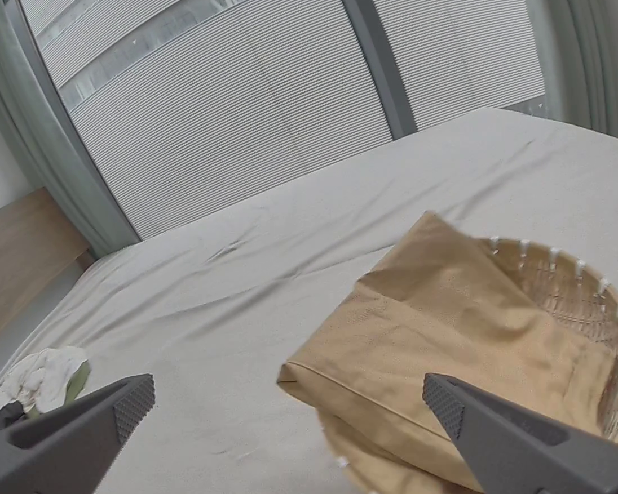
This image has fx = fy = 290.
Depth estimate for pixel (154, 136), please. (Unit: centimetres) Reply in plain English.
Estimated at 112.8 centimeters.
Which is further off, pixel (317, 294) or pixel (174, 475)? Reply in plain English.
Probably pixel (317, 294).
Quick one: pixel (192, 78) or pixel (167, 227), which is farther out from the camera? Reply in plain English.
Pixel (167, 227) is more distant.
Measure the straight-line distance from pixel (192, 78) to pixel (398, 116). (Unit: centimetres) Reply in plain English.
About 85.1 centimeters apart.
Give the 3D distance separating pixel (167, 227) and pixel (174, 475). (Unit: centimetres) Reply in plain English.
I'd say 122.6 centimeters.
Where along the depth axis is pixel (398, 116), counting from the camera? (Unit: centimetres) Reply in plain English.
It's 105.7 centimeters away.
